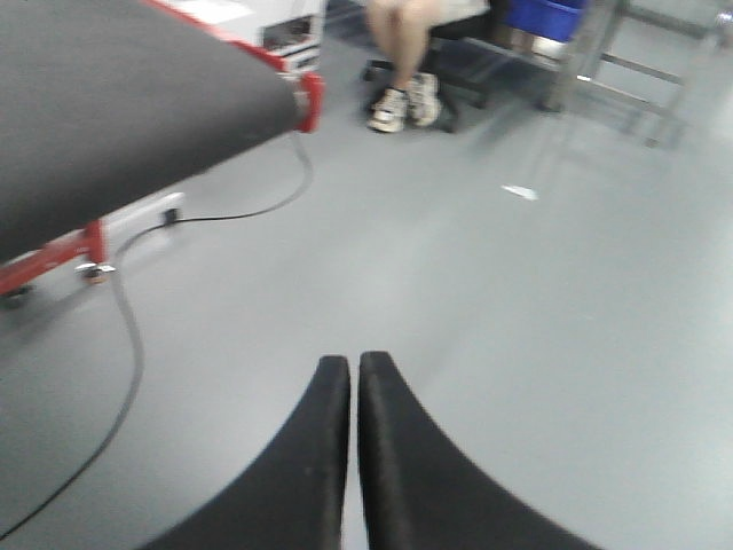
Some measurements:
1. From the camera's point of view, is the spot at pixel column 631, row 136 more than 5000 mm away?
No.
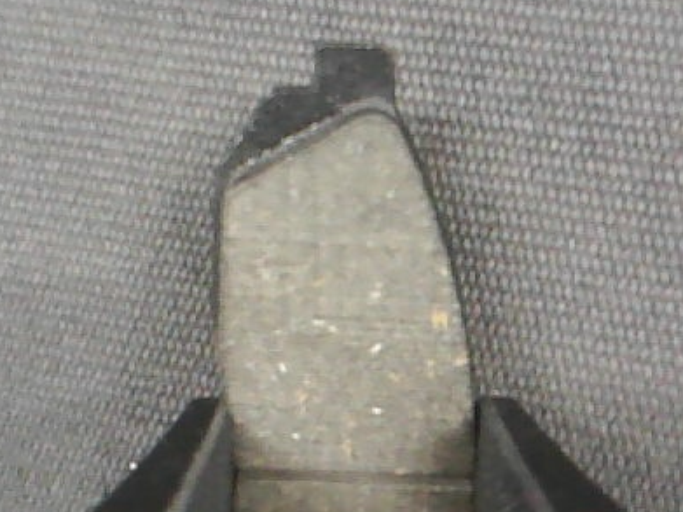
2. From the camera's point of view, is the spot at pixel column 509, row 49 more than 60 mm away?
Yes.
